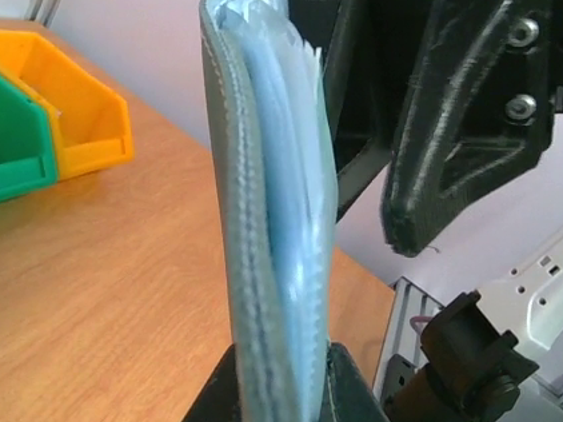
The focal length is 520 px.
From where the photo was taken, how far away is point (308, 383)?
0.07 metres

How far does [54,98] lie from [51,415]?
377 mm

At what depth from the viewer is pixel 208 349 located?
1.508ft

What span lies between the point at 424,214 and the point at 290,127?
3.4cm

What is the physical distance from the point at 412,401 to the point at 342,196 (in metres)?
0.40

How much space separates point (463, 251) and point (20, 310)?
1.947ft

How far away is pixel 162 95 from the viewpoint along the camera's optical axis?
0.81m

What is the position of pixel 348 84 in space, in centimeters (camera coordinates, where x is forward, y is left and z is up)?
(15.4, -2.0, 3.8)

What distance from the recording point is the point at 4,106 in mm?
466

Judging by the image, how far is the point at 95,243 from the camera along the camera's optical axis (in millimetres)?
486

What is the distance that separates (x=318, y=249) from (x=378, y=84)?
9.2 cm

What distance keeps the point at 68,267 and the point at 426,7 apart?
0.39 meters

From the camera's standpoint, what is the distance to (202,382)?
425mm

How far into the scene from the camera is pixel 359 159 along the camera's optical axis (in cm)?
15.4

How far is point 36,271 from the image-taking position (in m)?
0.42

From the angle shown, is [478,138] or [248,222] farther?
[478,138]

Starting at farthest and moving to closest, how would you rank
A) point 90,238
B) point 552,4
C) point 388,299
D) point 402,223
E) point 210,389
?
point 388,299
point 90,238
point 552,4
point 402,223
point 210,389

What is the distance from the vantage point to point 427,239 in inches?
4.11

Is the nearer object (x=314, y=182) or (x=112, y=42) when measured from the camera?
(x=314, y=182)

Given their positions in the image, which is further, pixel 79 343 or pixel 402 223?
pixel 79 343

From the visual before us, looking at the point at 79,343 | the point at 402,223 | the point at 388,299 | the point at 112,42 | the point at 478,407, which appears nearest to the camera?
the point at 402,223

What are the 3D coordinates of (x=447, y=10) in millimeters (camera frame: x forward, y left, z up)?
(116, -38, 45)

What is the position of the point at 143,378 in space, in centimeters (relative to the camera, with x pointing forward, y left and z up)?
(39.7, 10.4, -12.6)
